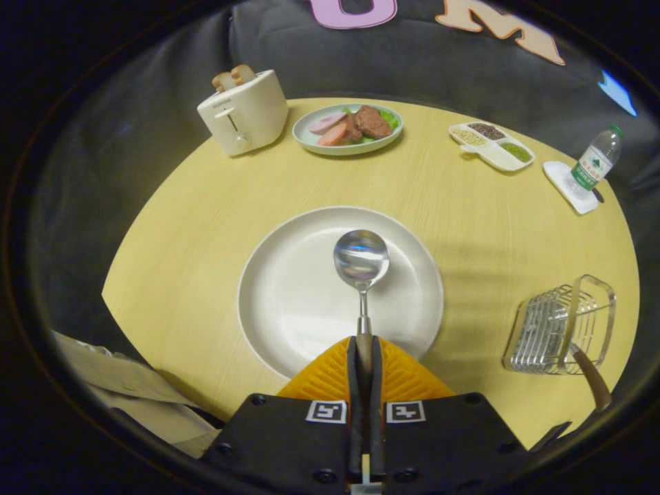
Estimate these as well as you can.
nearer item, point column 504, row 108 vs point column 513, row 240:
Point column 513, row 240
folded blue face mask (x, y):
Not in this picture
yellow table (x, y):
column 185, row 261
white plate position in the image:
column 281, row 289
